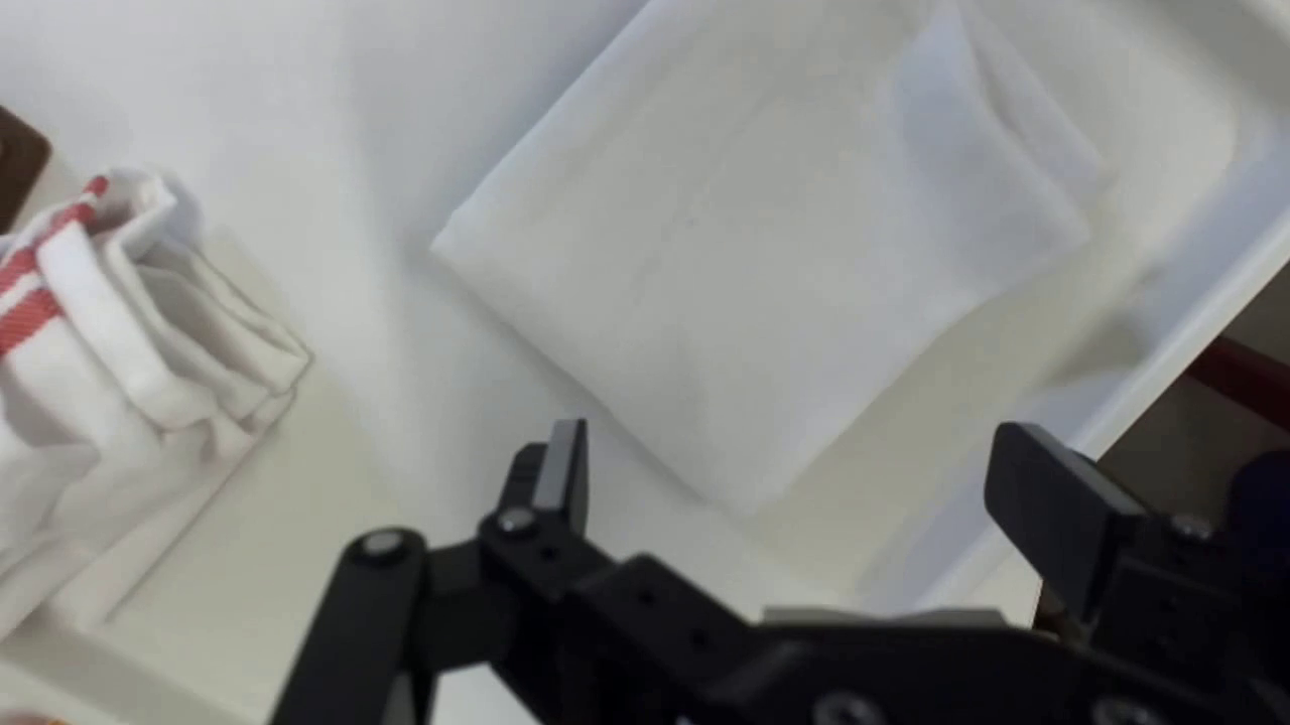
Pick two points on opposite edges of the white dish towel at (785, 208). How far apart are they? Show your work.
True span ≈ 14.7 cm
Opposite edges: (616, 39), (924, 347)
Span in the image = √((924 − 616)² + (347 − 39)²) = 436 px
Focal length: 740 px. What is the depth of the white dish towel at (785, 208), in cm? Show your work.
Distance = focal length × true span ÷ span in the image = 740 × 14.7 ÷ 436 = 24.9 cm
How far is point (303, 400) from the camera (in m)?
0.272
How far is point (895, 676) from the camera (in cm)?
8.8
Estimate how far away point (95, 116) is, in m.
0.244
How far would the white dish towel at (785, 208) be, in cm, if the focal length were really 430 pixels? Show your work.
Distance = focal length × true span ÷ span in the image = 430 × 14.7 ÷ 436 = 14.5 cm
